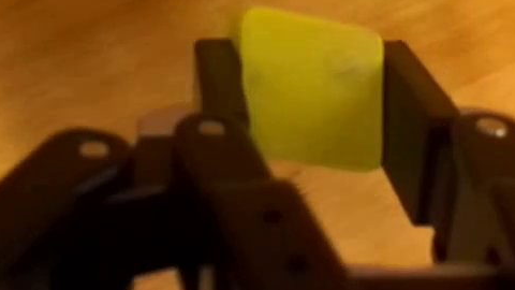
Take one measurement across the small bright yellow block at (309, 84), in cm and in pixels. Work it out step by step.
True size ≈ 3.0 cm
Edge pixels: (308, 163), (310, 18)
Size in pixels = √((310 - 308)² + (163 - 18)²) = 145 px
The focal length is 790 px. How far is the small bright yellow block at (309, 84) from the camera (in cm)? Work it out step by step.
Depth = focal length · true size / size in pixels = 790 · 3.0 / 145 = 16.3 cm
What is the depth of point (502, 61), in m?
0.312
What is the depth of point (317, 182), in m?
0.320
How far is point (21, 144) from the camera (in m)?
0.314
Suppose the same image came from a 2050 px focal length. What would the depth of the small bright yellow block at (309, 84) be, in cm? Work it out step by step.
Depth = focal length · true size / size in pixels = 2050 · 3.0 / 145 = 42.4 cm
